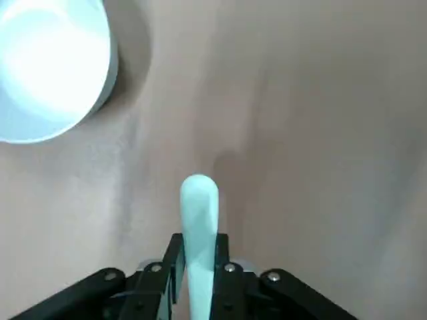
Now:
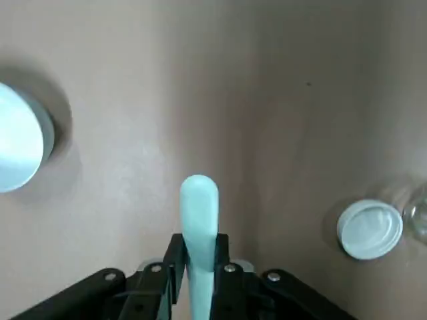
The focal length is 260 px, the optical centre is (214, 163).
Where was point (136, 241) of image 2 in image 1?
hidden
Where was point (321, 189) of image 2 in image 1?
out of view
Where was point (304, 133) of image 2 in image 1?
out of view
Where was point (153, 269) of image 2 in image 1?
on the gripper
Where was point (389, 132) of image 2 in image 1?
out of view
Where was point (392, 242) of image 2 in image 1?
out of view
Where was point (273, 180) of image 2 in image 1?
[393, 246]
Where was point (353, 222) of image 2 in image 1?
out of view
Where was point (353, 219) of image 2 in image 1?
out of view
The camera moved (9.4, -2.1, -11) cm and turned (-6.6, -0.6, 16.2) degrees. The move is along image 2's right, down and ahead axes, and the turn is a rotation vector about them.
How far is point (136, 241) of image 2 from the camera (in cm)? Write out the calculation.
Match in image 1: hidden, so can't triangulate
Estimated depth ≈ 35.3 cm
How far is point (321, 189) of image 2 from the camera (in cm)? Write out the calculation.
Match in image 1: out of view, so can't triangulate
Estimated depth ≈ 34.7 cm
